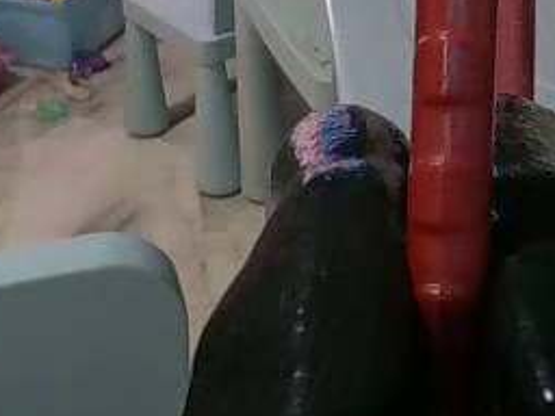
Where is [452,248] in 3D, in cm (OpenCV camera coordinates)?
(1.3, 0.3, 6.4)

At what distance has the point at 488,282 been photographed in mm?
64

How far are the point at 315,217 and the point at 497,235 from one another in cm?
1.4

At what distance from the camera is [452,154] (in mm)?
65

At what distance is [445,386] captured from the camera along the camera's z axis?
0.213 ft

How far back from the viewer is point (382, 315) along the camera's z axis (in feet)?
0.20

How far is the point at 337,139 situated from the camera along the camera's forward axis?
0.08m

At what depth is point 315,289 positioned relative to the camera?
0.06 meters

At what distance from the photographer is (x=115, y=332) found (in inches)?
16.07

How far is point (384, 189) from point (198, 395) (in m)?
0.02

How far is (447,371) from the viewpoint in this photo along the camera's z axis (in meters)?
0.07

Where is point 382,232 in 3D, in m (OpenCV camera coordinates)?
(0.008, 0.002, 0.067)

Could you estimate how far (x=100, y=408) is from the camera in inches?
16.55

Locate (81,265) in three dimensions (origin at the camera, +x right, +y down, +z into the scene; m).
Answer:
(-0.084, 0.024, 0.393)
